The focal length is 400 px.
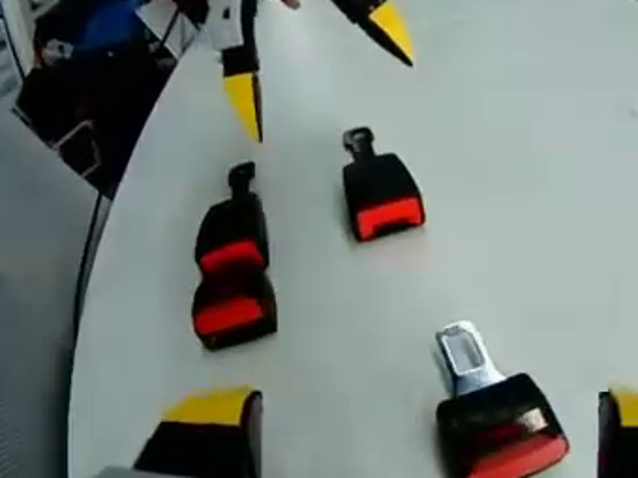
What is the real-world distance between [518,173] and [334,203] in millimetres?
151

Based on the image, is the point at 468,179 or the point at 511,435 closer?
the point at 511,435

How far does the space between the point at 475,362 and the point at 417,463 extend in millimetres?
61

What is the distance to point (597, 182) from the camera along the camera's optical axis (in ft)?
0.820

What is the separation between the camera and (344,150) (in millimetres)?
370

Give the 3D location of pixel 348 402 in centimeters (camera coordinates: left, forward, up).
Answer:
(-1.2, 19.6, -8.6)

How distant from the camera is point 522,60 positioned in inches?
17.29

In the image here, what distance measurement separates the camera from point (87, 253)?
380mm

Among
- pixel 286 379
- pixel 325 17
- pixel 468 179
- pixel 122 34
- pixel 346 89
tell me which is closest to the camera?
pixel 286 379

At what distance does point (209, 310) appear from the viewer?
230mm

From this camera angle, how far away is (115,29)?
90.2 cm

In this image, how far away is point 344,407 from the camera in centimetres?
19.5

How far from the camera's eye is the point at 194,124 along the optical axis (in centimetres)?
53.2

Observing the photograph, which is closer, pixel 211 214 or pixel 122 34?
pixel 211 214

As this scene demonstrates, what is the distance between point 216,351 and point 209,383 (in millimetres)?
23

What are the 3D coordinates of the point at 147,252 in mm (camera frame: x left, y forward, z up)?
(160, 343, -13)

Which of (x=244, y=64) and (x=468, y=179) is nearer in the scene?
(x=244, y=64)

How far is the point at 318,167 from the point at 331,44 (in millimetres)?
409

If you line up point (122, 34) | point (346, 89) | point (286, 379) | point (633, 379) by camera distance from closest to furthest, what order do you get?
point (633, 379)
point (286, 379)
point (346, 89)
point (122, 34)

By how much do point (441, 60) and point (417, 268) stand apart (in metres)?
0.370

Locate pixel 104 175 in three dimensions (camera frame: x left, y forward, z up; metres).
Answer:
(1.066, 1.713, 0.285)

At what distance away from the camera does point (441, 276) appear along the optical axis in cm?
23.5

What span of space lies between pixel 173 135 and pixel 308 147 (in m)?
0.247
